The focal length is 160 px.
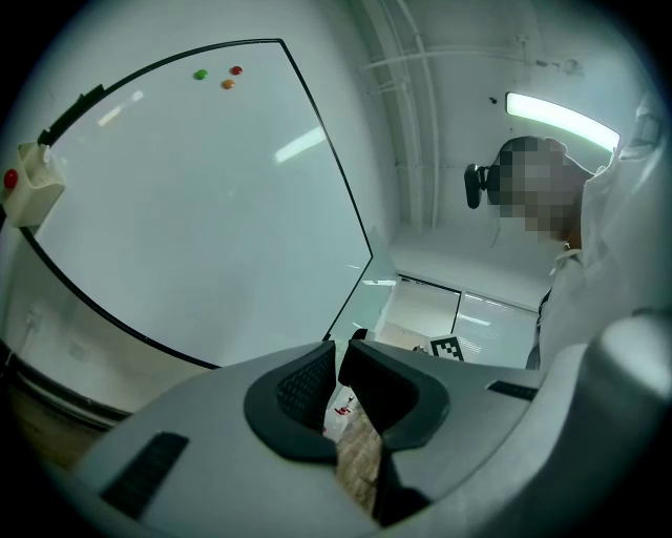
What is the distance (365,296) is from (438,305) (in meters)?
1.41

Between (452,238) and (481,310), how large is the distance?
49.75 inches

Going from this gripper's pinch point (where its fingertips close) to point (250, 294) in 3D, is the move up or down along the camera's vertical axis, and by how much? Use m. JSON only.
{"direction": "down", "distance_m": 0.032}

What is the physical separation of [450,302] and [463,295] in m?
0.26

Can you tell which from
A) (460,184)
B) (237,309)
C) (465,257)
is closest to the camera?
(237,309)

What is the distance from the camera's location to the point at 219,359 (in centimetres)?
39.1

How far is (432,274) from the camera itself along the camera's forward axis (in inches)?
84.64

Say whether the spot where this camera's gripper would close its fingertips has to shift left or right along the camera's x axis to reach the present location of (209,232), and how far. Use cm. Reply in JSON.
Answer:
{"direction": "left", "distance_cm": 33.4}

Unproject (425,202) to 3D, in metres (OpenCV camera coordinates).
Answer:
(1.405, -1.065, 2.296)

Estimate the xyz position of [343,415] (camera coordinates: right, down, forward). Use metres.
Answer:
(0.055, 1.855, 1.557)

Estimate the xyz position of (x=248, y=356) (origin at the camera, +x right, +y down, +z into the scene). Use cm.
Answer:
(-32.2, 31.6, 47.3)

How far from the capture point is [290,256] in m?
0.55

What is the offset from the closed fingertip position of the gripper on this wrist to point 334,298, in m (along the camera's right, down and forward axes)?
(-0.035, 0.114, 0.721)

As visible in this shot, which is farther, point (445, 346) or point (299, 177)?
point (299, 177)

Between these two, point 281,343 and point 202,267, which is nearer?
point 202,267

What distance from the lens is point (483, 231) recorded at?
209.4 centimetres

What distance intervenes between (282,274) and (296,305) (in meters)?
0.15

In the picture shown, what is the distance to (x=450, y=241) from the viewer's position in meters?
2.30

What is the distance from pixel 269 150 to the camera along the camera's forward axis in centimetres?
38.7

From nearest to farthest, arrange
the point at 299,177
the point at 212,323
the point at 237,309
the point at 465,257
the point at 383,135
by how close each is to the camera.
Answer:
the point at 212,323 → the point at 237,309 → the point at 299,177 → the point at 383,135 → the point at 465,257

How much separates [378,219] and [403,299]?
1347mm

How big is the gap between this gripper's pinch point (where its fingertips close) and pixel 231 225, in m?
0.43

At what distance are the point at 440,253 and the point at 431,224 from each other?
0.63 m

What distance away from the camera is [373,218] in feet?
5.99

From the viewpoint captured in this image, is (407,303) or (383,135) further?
(407,303)

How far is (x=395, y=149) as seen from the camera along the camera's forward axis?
186.3 cm

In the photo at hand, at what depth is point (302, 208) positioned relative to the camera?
1.788ft
